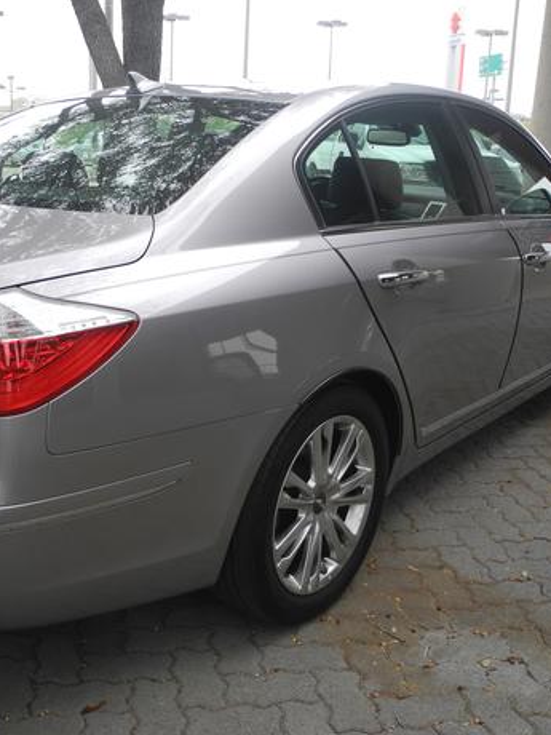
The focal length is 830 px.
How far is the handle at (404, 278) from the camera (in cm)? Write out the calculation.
Edge pixels: (377, 281), (438, 273)
Actual span ≈ 16.5 cm
Apparent span = √((438 − 377)² + (281 − 273)²) = 62 px
Depth = focal length × actual span ÷ apparent span = 830 × 16.5 ÷ 62 = 220.9 cm
